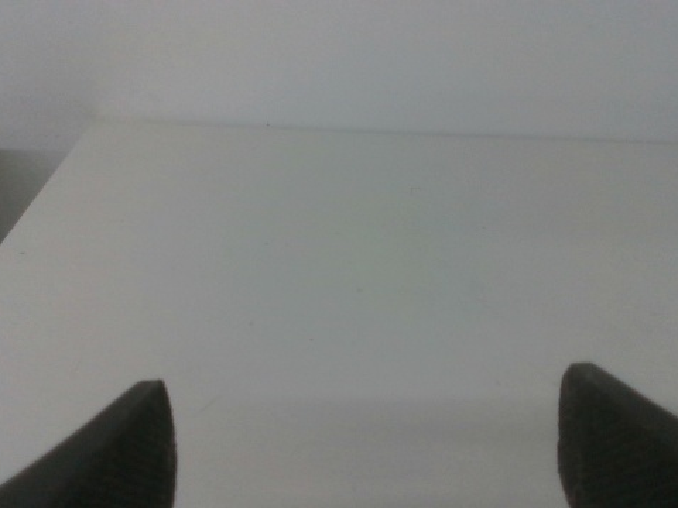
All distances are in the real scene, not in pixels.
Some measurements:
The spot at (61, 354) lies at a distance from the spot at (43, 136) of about 33.3 cm.
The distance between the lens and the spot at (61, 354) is 35.2 cm.
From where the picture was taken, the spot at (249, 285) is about 40.9 cm away.
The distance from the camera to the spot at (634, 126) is 63.8 cm.
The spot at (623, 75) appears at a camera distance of 61.0 cm.
